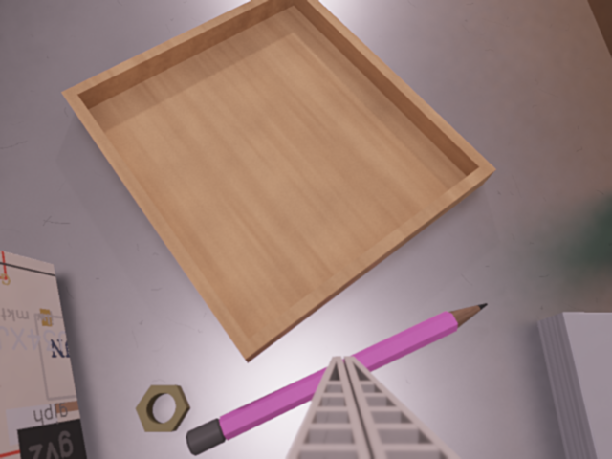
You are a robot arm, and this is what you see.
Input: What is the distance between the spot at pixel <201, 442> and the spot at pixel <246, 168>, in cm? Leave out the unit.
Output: 12
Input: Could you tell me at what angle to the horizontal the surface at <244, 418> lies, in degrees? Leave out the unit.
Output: 0
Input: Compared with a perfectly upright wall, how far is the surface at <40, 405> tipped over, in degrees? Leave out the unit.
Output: 17
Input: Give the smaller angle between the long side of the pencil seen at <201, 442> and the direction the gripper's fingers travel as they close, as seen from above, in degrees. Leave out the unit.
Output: 24
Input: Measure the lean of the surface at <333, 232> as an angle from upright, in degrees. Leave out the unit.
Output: 90
